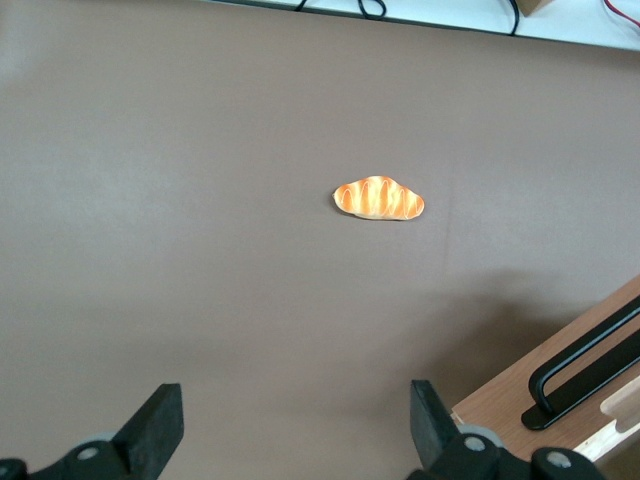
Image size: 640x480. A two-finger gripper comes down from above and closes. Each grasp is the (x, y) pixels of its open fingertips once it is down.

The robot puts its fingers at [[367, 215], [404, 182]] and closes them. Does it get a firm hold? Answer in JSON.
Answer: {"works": false, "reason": "finger_hits_object"}

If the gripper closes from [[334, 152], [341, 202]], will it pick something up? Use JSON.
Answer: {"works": false, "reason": "finger_hits_object"}

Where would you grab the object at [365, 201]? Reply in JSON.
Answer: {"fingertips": [[376, 225], [379, 171]]}

